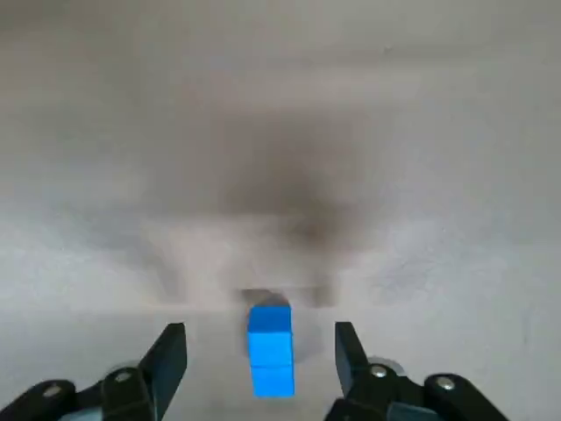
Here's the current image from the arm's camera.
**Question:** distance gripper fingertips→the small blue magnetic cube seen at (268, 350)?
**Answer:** ~10 mm

